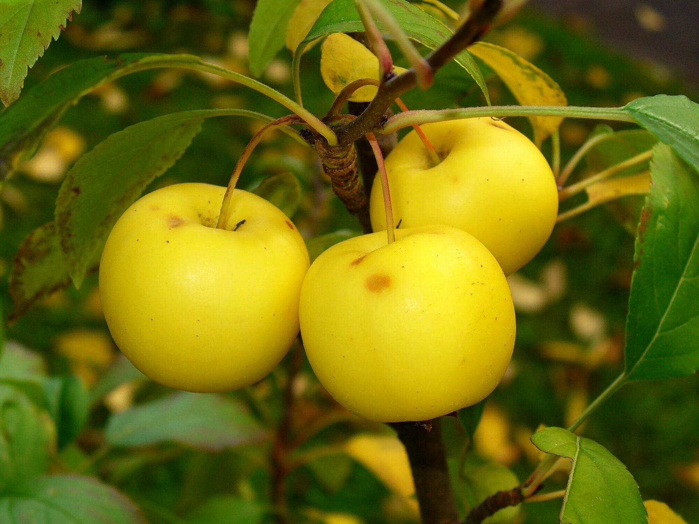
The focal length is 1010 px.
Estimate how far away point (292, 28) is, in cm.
23.5
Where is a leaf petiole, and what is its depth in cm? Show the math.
Position in the image: (504, 111)
Endpoints: (389, 118), (630, 116)
Span in pixels = sqrt((630 - 389)**2 + (118 - 116)**2) = 241 px
Real span ~ 4.4 cm
Depth = focal length * real span / span in pixels = 1010 * 4.4 / 241 = 18.4 cm
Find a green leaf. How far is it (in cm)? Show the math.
Position in the image: (120, 180)
Endpoints: (61, 237), (242, 109)
Span in pixels = sqrt((242 - 61)**2 + (237 - 109)**2) = 222 px
Real span ~ 4.5 cm
Depth = focal length * real span / span in pixels = 1010 * 4.5 / 222 = 20.5 cm
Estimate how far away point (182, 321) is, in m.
0.188
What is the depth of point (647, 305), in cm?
20.6
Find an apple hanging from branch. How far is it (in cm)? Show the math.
Position in the image: (202, 288)
Endpoints: (137, 202), (267, 371)
Span in pixels = sqrt((267 - 137)**2 + (371 - 202)**2) = 213 px
Real span ~ 4.1 cm
Depth = focal length * real span / span in pixels = 1010 * 4.1 / 213 = 19.4 cm
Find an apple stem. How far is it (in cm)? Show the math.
Position in the image: (244, 160)
Endpoints: (216, 226), (288, 114)
Span in pixels = sqrt((288 - 216)**2 + (226 - 114)**2) = 133 px
Real span ~ 2.6 cm
Depth = focal length * real span / span in pixels = 1010 * 2.6 / 133 = 19.7 cm
